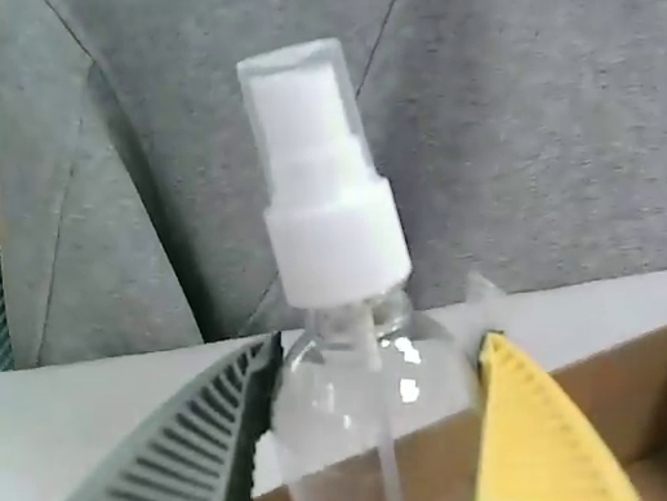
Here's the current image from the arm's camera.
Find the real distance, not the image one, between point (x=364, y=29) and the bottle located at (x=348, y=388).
183 mm
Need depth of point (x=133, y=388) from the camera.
261 mm
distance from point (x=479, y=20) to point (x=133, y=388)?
217 mm
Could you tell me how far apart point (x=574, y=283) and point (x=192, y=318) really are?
195 mm
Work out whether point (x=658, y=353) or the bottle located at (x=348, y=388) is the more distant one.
point (x=658, y=353)
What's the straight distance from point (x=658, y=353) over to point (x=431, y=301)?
138 mm
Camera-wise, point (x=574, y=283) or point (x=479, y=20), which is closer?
point (x=479, y=20)
